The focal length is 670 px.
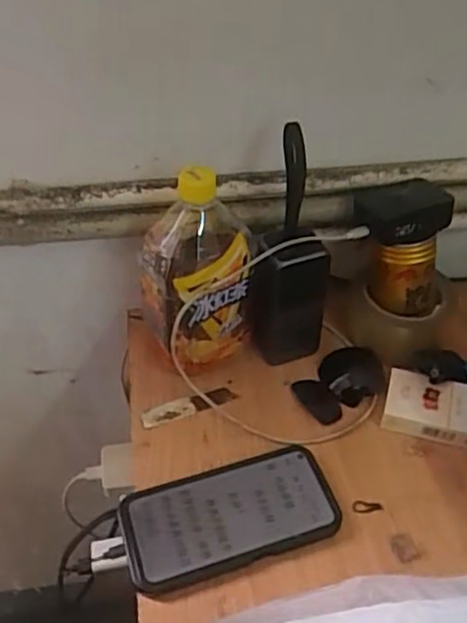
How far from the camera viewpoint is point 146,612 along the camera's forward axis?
492 mm

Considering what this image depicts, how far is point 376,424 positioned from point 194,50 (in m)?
0.361

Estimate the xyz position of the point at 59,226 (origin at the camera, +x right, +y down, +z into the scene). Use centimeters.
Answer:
(-15.8, -7.7, 60.9)

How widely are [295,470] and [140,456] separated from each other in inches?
5.41

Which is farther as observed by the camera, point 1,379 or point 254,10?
point 1,379

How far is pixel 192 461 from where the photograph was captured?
0.574m

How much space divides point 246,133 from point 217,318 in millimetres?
195

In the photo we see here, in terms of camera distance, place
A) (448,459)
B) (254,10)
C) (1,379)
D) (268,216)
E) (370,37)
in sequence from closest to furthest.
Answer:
(254,10), (370,37), (448,459), (268,216), (1,379)

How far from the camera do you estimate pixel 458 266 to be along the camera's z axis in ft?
2.569

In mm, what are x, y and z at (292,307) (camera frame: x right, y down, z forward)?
(55, -4, 614)

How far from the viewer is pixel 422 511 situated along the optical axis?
0.546 meters

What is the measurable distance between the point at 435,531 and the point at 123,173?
0.415m

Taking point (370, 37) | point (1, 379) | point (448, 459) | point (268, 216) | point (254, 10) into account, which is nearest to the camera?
point (254, 10)

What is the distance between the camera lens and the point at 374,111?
62.3 centimetres

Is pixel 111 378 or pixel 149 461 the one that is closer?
pixel 149 461

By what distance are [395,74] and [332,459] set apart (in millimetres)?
336

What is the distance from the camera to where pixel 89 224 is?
0.613m

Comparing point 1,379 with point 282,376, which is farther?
point 1,379

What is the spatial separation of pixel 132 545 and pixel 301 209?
1.110 feet

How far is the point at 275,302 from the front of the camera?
23.95 inches

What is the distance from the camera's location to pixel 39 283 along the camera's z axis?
2.199 feet

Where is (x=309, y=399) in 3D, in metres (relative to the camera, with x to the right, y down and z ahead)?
(0.072, 0.083, 0.635)

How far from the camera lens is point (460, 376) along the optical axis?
623 millimetres
